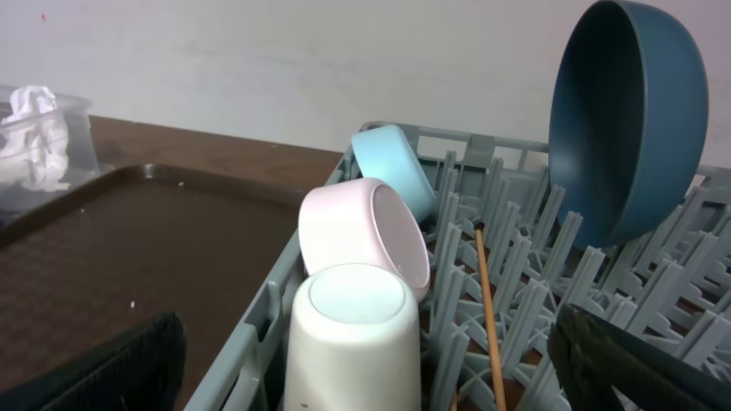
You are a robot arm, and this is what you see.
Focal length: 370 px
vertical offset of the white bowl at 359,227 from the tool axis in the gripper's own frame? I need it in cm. 4cm down.
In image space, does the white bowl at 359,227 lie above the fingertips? Yep.
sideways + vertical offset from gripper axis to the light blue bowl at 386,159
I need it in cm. 2cm right, 3cm down.
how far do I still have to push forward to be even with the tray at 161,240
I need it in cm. Approx. 27cm.
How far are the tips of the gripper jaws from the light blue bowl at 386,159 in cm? Approx. 26cm.
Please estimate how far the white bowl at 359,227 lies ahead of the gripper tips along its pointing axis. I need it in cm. Approx. 14cm.
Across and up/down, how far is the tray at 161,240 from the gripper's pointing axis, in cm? 21cm left, 13cm down.
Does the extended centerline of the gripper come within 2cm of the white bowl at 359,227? Nope.
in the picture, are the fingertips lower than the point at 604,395 Nope.
